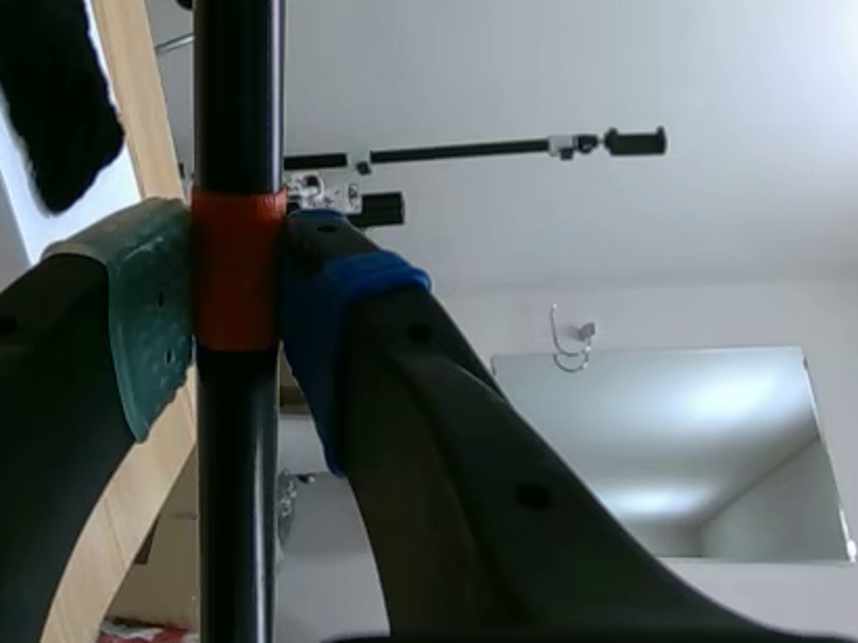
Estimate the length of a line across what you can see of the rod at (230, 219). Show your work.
Physical size: about 1.2 cm
Edges: (193, 219), (282, 219)
Size in pixels = 282 - 193 = 89 px
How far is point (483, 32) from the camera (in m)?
1.791
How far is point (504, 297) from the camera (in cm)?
232.9
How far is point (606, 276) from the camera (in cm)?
222.6
